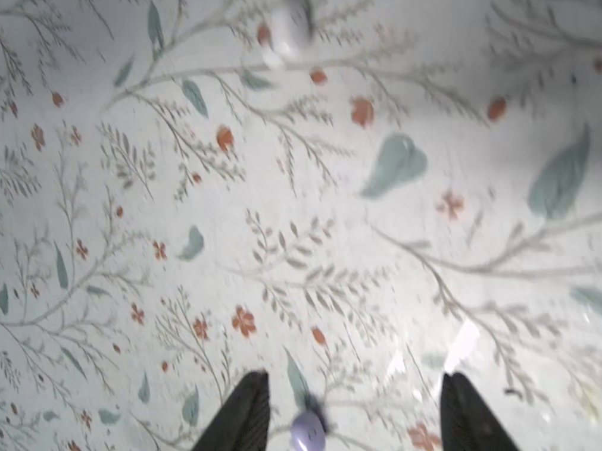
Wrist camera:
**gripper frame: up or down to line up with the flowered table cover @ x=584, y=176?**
Up.

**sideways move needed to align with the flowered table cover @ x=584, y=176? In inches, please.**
Right by 2.9 inches.

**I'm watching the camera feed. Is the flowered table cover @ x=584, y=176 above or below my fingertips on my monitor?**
Above.

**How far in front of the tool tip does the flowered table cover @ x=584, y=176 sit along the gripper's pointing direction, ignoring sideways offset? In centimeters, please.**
5.6 centimeters.

